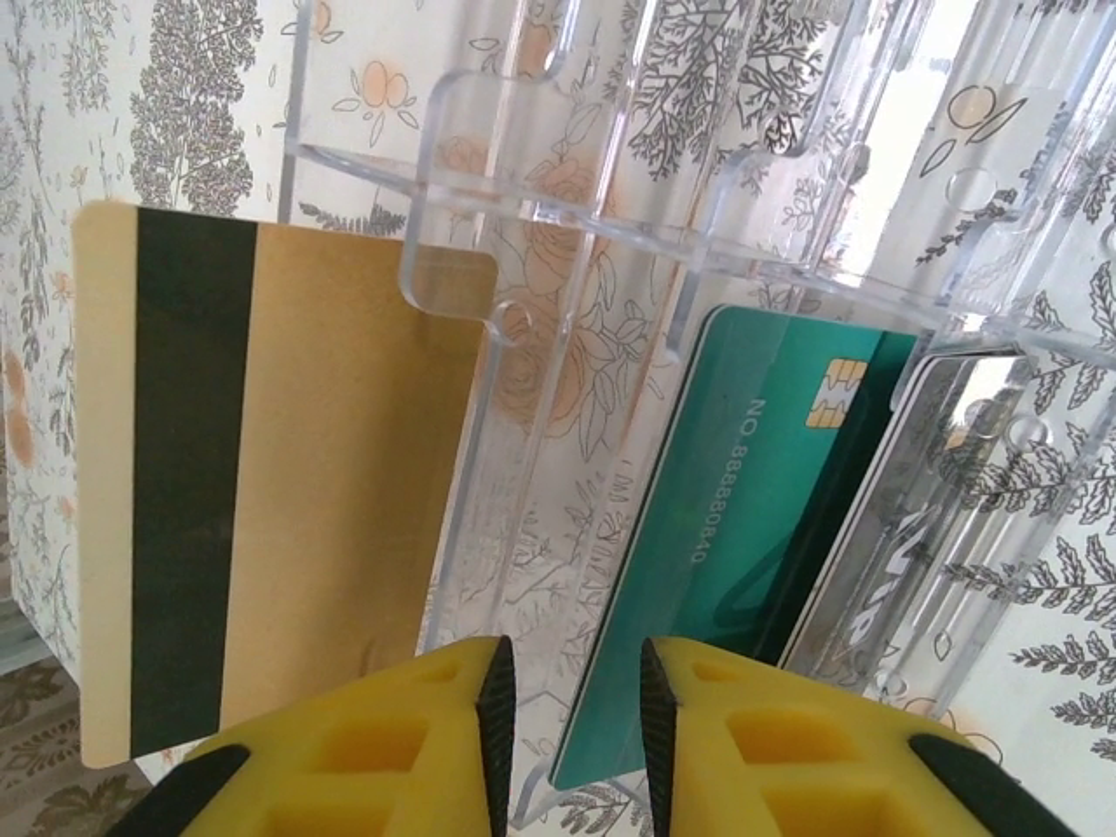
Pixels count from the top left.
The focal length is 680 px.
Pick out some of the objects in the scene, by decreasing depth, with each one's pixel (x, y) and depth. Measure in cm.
1. clear plastic card holder: [583, 182], 17.1 cm
2. green bank card: [766, 398], 9.5 cm
3. gold card: [269, 433], 9.2 cm

